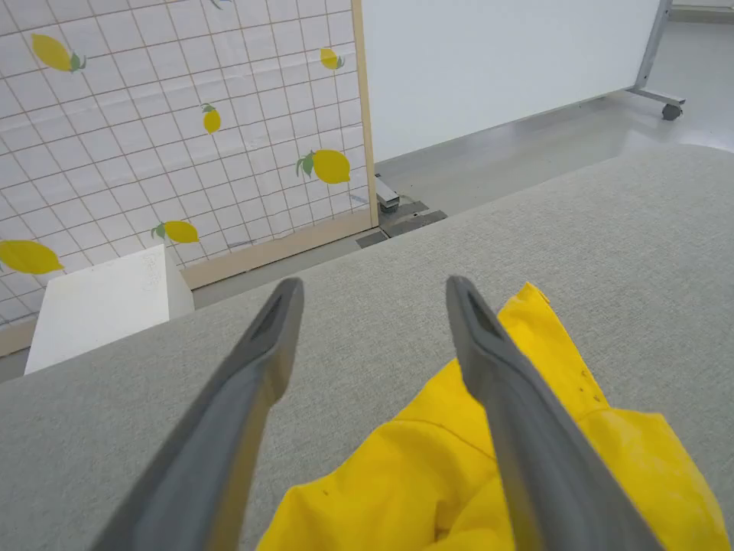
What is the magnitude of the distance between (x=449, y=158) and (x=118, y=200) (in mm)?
955

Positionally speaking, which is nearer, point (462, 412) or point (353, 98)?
point (462, 412)

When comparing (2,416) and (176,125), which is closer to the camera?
(2,416)

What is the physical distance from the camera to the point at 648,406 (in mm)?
218

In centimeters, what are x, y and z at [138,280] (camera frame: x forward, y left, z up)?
(67.3, 42.0, -0.9)

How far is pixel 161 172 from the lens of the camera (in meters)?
0.660

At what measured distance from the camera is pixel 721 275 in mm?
290

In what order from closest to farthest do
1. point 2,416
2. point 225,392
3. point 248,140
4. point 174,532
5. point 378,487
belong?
point 174,532 < point 225,392 < point 378,487 < point 2,416 < point 248,140

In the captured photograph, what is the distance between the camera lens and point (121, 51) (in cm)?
52.8

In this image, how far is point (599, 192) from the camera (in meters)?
0.403

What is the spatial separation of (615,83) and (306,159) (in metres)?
1.245

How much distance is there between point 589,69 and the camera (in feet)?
3.993

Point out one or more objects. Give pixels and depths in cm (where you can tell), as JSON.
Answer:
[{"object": "lemon-patterned screen", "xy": [100, 115], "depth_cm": 56.6}, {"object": "cloth", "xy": [648, 462]}]

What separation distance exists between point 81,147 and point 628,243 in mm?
762

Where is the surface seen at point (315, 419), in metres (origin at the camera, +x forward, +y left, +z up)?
(0.229, 0.031, -0.087)

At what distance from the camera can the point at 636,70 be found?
4.323 ft

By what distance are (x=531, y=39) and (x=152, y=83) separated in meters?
1.022

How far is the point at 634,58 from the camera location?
4.185ft
